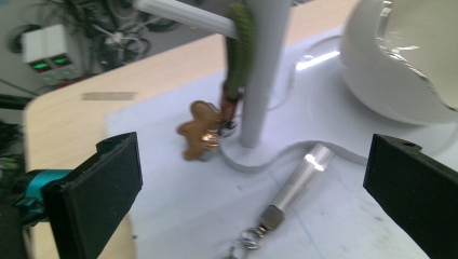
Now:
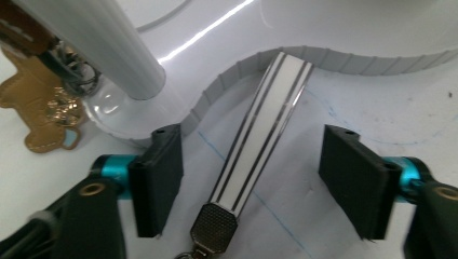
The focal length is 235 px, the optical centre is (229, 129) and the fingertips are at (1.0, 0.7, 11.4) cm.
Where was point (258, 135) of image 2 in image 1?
[302, 178]
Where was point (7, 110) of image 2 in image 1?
[178, 135]
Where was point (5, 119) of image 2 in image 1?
[169, 138]
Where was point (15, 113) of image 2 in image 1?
[183, 138]
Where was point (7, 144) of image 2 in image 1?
[170, 152]
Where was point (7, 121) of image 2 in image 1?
[169, 139]
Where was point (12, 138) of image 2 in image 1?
[173, 149]
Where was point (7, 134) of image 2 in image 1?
[171, 146]
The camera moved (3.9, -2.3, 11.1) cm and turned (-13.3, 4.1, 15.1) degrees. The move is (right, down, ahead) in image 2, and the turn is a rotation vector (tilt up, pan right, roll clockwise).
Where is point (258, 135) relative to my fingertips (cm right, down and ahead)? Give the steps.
Same point in image 1: (302, 178)
Lens distortion: small
Corrected for the turn = (302, 178) rotated by (13.3, -4.1, -15.1) degrees = (286, 105)
Shift in y = 105 − 135 = -30 px
Pixels from centre = 105 − 129 = -24 px
Depth = (focal length × move down − pixels from centre × move ahead) ÷ shift = (235 × (-2.3) − (-24) × 11.1) ÷ (-30) = (-540.5 − (-266.4)) ÷ (-30) = -274.1 ÷ (-30) = 9.1 cm
Right of the camera = (x − centre x) × depth ÷ focal length = (258 − 229) × 9.1 ÷ 235 = 1.1 cm
Down from the camera = (y − centre y) × depth ÷ focal length = (135 − 129) × 9.1 ÷ 235 = 0.2 cm
From the fingertips = (right, down, depth) − fingertips = (1.1, 0.2, 9.1) − (1.0, 0.7, 11.4) = (0.1, -0.5, -2.3) cm
If I closed now, would that point be between the fingertips? maybe
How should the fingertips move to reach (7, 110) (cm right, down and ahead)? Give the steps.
Same point in image 1: (178, 135)
Lens distortion: small
Corrected for the turn = (178, 135) rotated by (13.3, -4.1, -15.1) degrees = (155, 96)
Shift in x = 155 − 7 = 148 px
Pixels from centre = 155 − 229 = -74 px
Depth = (focal length × move right − pixels from centre × move ahead) ÷ shift = (235 × 3.9 − (-74) × 11.1) ÷ 148 = (916.5 − (-821.4)) ÷ 148 = 1737.9 ÷ 148 = 11.7 cm
Right of the camera ≈ -11.2 cm
Down from the camera ≈ -1.0 cm
From the fingertips = (right, down, depth) − fingertips = (-11.2, -1.0, 11.7) − (1.0, 0.7, 11.4) = (-12.2, -1.7, 0.3) cm
If I closed now, would that point be between the fingertips? no
